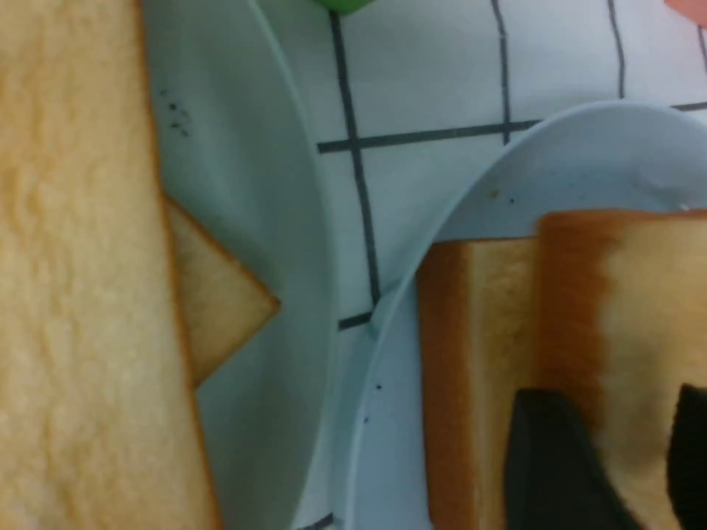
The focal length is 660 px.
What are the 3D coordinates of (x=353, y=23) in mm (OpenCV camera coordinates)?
(0, -56, 156)

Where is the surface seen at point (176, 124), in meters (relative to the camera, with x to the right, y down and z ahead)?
(-0.033, -0.026, 0.125)

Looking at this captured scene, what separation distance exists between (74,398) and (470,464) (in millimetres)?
90

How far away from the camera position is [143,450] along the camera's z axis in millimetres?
92

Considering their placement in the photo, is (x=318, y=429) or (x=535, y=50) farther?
(x=535, y=50)

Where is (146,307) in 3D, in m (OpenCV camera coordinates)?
(-0.029, 0.006, 0.092)

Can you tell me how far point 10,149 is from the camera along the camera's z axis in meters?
0.084

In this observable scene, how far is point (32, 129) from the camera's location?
8.5 cm

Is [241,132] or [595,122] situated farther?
[595,122]

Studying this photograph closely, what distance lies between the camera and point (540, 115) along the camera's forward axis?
18.8cm

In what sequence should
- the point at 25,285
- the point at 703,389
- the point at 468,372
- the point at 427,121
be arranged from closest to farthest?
1. the point at 25,285
2. the point at 703,389
3. the point at 468,372
4. the point at 427,121

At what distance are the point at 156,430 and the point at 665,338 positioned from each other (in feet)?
0.334

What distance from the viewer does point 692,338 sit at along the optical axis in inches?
5.57

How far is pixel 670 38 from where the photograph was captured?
0.734 feet

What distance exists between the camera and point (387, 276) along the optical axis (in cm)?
15.8

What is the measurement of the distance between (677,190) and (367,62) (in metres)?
0.118

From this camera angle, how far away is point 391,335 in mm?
158

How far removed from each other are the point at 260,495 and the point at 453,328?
0.055 m

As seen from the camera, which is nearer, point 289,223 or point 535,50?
point 289,223

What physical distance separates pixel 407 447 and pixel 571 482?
7.6 centimetres

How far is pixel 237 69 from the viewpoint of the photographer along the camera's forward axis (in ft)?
0.407

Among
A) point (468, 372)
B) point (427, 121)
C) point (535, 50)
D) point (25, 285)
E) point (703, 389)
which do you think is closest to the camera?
point (25, 285)
